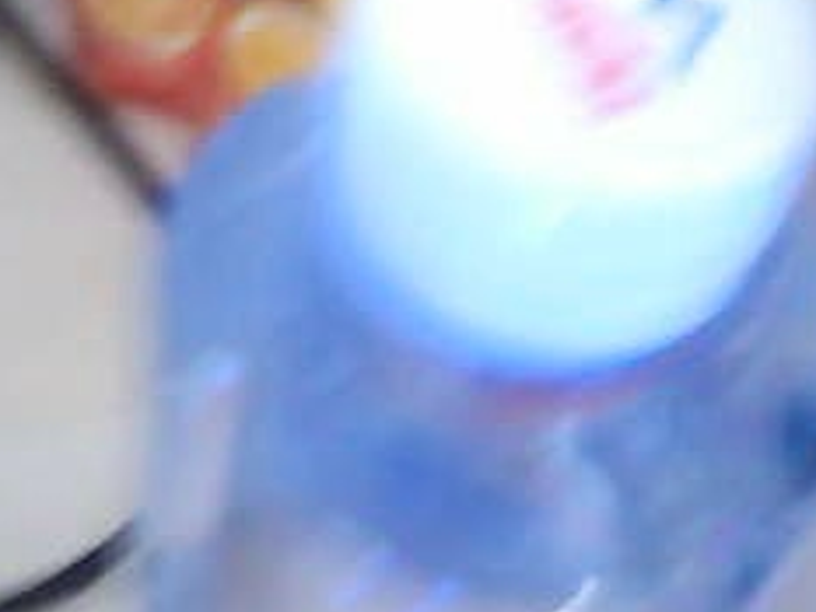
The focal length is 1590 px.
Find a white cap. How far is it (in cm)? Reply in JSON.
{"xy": [579, 54], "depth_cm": 10.3}
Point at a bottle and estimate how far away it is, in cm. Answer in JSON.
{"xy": [509, 382], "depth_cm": 11.0}
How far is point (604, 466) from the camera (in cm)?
11.3
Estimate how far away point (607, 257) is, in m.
0.102
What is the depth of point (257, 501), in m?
0.115
